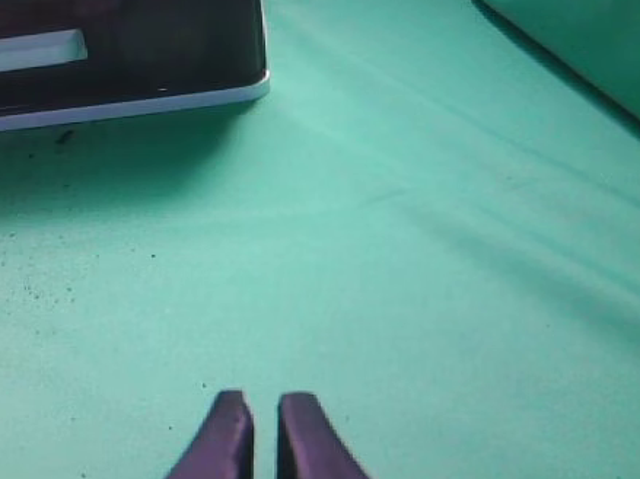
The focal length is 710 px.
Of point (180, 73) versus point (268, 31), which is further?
point (268, 31)

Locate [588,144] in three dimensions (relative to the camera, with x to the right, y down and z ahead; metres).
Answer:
(0.155, -0.055, 0.431)

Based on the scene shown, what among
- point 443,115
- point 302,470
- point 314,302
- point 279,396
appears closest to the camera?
point 302,470

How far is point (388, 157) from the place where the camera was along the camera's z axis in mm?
432

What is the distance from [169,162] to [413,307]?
188 mm

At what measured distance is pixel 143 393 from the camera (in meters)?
0.306

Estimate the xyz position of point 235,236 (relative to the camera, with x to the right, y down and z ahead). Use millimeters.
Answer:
(-46, -2, 383)

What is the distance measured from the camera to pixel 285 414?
10.4 cm

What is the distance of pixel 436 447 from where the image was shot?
0.929 ft

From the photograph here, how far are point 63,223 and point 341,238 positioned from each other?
0.159 meters

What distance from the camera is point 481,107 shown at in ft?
1.546

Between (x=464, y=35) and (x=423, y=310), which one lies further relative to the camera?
(x=464, y=35)

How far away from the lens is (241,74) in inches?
18.65

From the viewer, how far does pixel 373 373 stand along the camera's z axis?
1.019ft

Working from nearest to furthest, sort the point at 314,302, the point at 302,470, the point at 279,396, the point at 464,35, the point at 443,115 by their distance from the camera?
the point at 302,470
the point at 279,396
the point at 314,302
the point at 443,115
the point at 464,35

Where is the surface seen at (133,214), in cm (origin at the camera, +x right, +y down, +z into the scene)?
(-10.6, -1.4, 40.1)

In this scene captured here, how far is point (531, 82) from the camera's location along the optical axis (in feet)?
1.607

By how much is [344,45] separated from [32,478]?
391 millimetres

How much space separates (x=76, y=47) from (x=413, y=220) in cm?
23.2

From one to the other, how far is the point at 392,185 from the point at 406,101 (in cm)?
9.4

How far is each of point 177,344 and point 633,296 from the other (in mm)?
208

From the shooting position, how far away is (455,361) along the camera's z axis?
0.314 m

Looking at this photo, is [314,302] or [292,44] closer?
[314,302]
